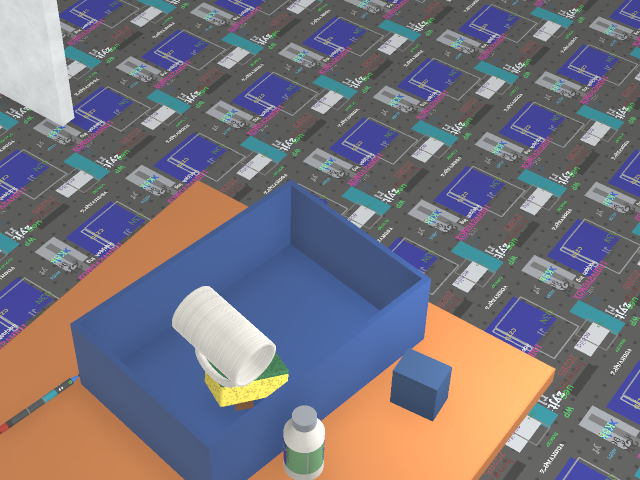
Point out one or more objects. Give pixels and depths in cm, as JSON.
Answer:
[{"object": "block", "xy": [420, 384], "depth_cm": 162.7}, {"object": "bottle", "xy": [304, 444], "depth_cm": 154.5}]

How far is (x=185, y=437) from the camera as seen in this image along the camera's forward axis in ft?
4.987

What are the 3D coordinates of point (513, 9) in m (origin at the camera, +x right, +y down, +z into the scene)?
(0.514, -0.612, 3.452)

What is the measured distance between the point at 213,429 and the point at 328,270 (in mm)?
311

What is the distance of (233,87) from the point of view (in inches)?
126.05

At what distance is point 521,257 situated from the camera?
281.5 cm

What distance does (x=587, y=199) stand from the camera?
2946mm

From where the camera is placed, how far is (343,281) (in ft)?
5.976

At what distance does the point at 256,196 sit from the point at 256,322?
3.877 feet

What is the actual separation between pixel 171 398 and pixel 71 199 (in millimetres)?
1323

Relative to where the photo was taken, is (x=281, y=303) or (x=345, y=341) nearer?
(x=345, y=341)

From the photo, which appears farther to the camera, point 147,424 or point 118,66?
point 118,66

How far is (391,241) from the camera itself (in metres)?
2.841

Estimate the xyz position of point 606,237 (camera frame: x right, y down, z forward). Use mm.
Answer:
(631, -6, 2862)

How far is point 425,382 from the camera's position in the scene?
1.625 meters

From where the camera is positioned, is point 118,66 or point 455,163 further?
point 118,66

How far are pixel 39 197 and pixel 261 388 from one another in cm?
142.9

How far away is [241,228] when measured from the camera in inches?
69.32
